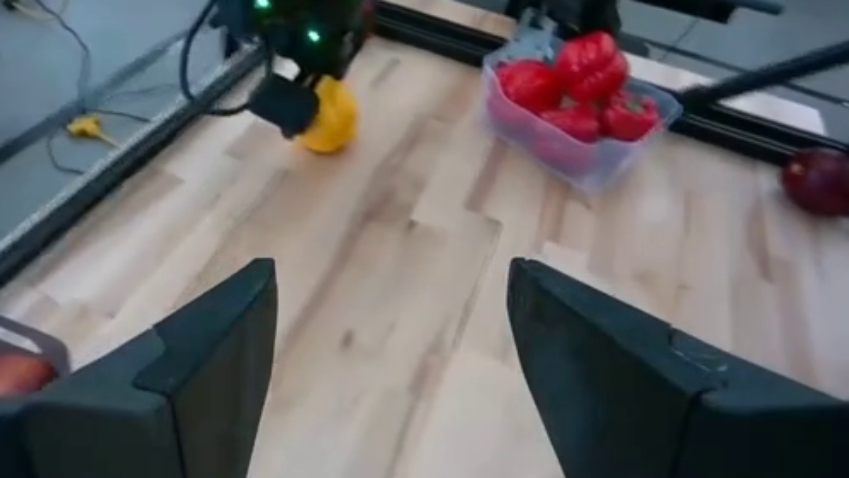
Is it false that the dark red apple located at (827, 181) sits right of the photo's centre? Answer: no
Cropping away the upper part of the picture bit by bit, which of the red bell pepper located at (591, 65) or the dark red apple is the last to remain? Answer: the dark red apple
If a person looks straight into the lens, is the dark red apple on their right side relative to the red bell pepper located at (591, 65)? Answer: no
